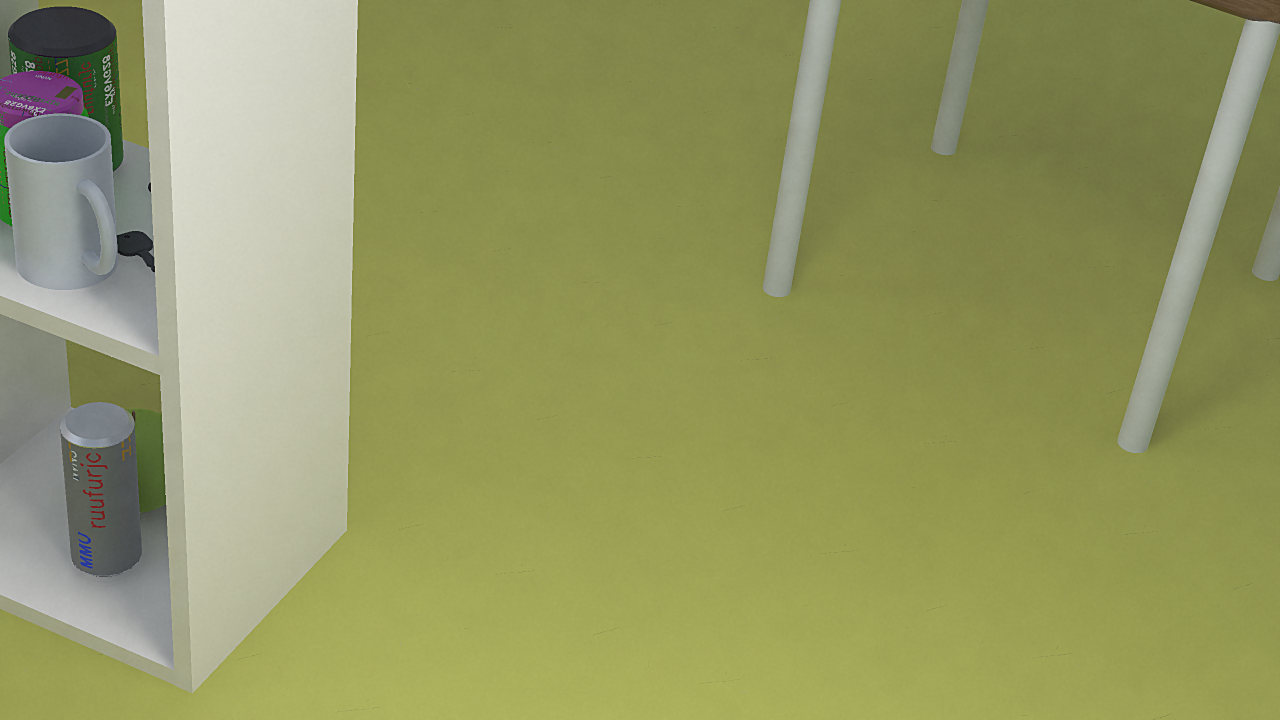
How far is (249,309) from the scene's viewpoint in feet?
4.417

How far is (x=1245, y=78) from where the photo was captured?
1593 millimetres

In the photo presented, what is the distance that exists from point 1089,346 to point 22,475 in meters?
1.006

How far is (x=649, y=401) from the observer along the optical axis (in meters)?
1.803

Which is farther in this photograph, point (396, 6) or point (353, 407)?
point (396, 6)

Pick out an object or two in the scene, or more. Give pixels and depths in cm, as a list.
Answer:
- mug (62, 200): 129.7 cm
- key (136, 246): 138.3 cm

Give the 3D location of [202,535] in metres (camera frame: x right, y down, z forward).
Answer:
(-0.306, 0.123, 1.390)

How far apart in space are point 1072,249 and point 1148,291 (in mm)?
97

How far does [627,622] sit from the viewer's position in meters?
1.564

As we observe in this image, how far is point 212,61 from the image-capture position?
1.202 metres

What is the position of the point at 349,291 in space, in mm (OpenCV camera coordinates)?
(-216, -51, 1479)

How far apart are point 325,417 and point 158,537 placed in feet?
0.585

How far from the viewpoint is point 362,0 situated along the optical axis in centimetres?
240.2

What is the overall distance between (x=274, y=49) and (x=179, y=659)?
18.19 inches

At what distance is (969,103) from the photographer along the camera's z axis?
2344 millimetres

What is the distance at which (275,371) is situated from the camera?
1.411m

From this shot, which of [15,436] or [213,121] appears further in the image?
[15,436]

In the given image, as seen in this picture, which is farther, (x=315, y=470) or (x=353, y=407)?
(x=353, y=407)
